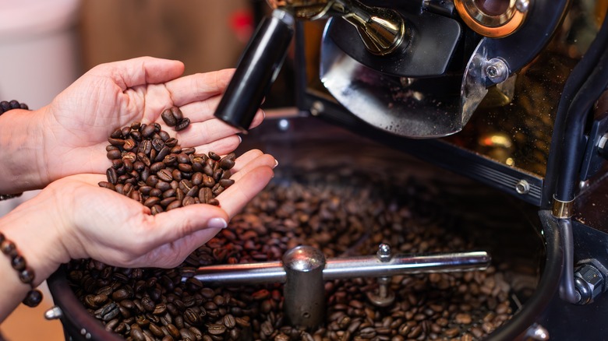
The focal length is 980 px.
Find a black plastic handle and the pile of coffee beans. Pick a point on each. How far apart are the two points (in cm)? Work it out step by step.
Black plastic handle: pixel (256, 70), depth: about 67.1 cm
Pile of coffee beans: pixel (163, 168), depth: about 82.5 cm
Difference across the image: about 10.9 cm
Depth difference = 82.5 - 67.1 = 15.4 cm
Straight-line distance = sqrt(difference across the image^2 + depth difference^2) = sqrt(10.9^2 + 15.4^2) = 18.9 cm
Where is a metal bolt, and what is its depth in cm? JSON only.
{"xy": [588, 282], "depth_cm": 74.1}
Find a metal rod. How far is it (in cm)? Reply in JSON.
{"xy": [348, 267], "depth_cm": 81.1}
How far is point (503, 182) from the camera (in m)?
0.824
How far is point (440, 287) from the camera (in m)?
0.904
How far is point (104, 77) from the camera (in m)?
0.836
